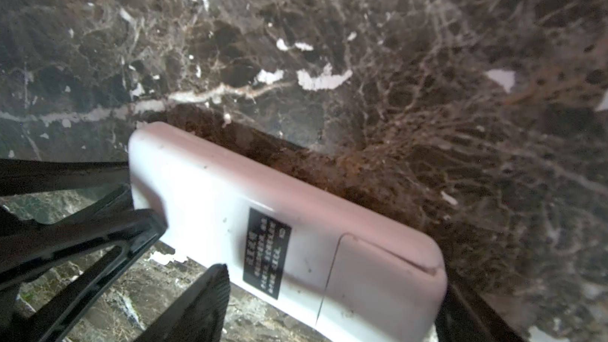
finger alignment to the black label at [269, 233]: Left by 2 cm, up by 2 cm
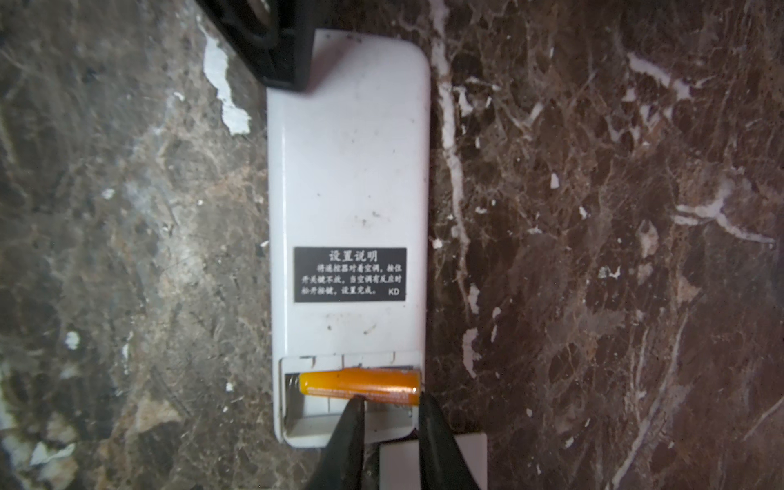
finger alignment to the orange battery at [382, 385]: Left by 0 cm, up by 1 cm
